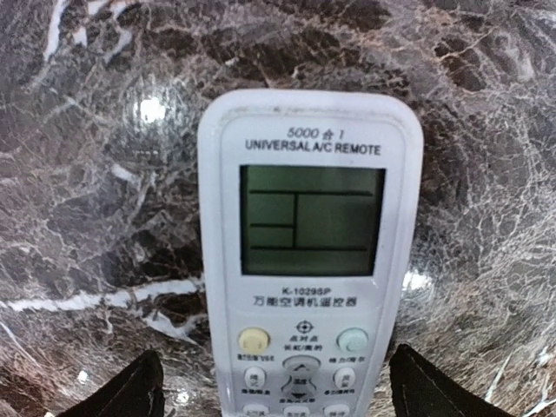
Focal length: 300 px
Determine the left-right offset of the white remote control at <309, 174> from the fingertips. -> Right: 5 mm
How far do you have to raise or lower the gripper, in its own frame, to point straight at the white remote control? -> Up: 69 mm
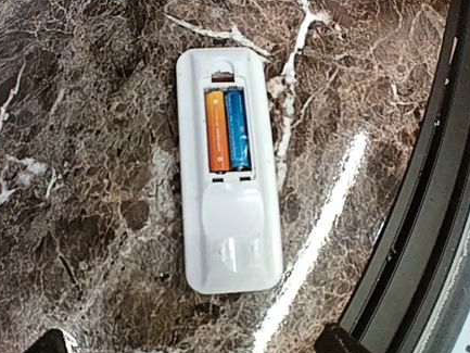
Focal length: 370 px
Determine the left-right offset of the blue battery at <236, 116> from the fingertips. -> Right: 23 mm
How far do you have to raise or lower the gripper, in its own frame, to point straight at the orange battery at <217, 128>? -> Up: 21 mm
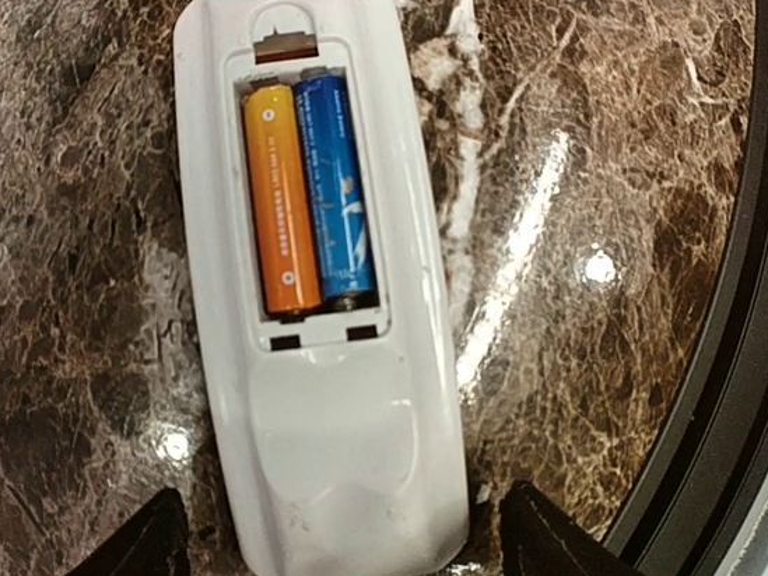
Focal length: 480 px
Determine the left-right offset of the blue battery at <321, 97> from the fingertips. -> Left: 5 mm
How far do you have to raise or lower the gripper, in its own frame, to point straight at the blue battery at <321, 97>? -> Up: 79 mm
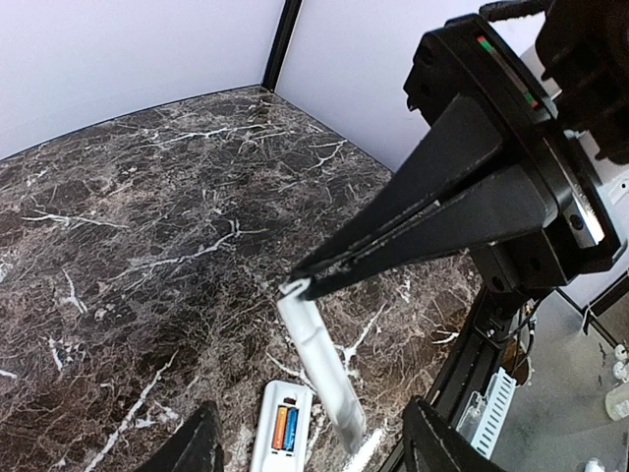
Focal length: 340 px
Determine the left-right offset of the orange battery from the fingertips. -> Left: 28 mm
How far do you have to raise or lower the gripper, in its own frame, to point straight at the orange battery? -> Down: 191 mm
